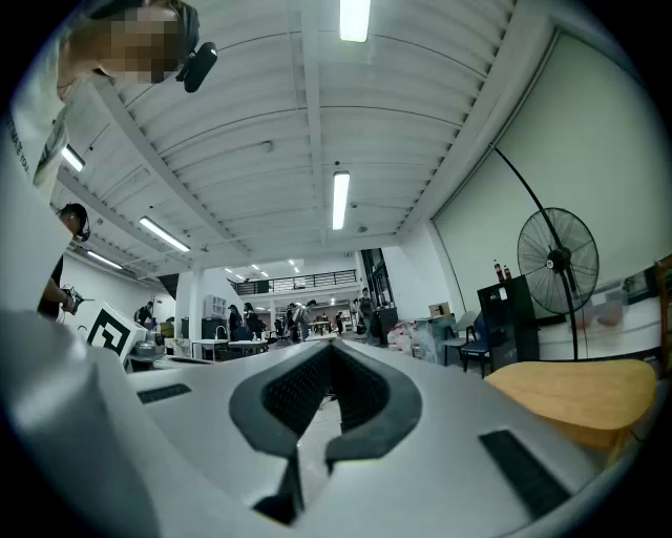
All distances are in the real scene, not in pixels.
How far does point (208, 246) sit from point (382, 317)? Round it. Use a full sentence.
The segment joining point (382, 317) and point (208, 246) has a length of 15 ft.
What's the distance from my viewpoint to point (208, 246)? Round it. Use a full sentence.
In camera coordinates, point (208, 246) has a depth of 10 ft.
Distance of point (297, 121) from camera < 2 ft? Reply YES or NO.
NO.
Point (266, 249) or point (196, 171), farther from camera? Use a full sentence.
Checking point (266, 249) against point (196, 171), the farther from the camera turns out to be point (266, 249).
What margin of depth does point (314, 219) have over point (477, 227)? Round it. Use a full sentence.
Relative to point (477, 227), point (314, 219) is further back by 4 ft.
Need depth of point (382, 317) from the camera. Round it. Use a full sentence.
The z-distance from the camera to point (382, 317) is 12 ft.
